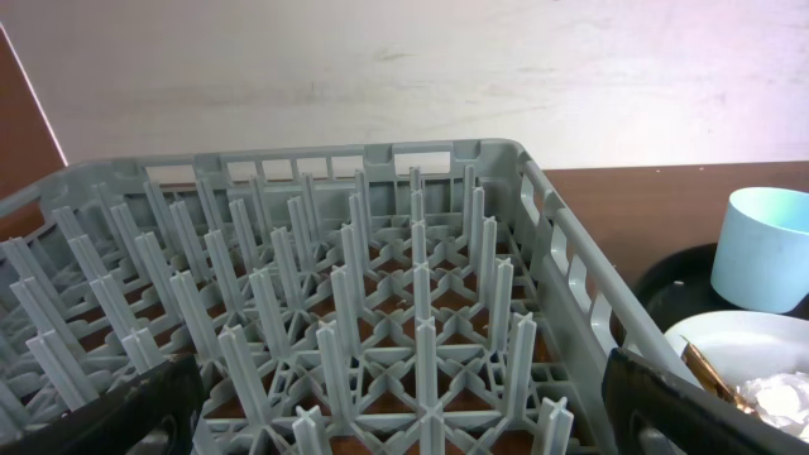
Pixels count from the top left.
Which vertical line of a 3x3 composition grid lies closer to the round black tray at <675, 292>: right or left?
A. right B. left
A. right
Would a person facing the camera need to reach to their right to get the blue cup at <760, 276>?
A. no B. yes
A. no
